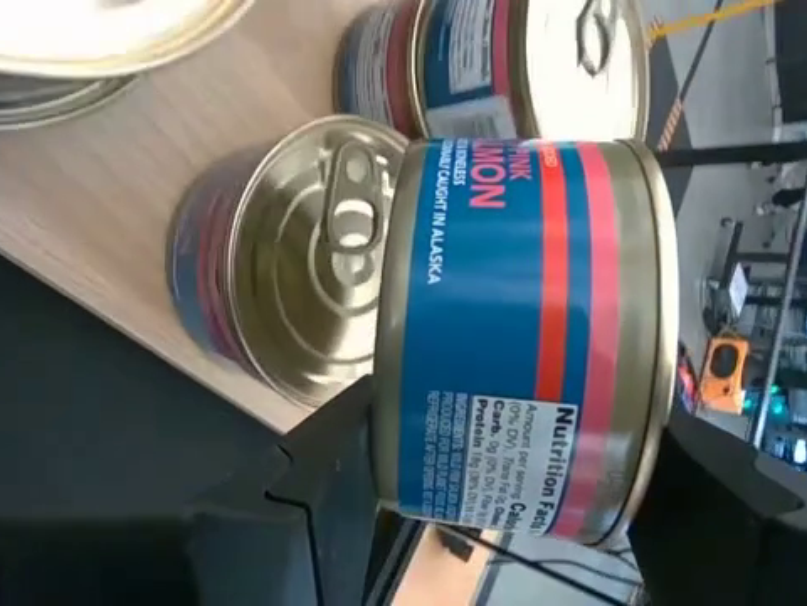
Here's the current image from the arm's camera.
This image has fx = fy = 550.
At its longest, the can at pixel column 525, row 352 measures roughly 7 cm.
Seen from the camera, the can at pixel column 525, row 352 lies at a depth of 8 cm.
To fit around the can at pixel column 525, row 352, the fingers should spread 4 cm.
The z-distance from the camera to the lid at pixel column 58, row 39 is 7 cm.
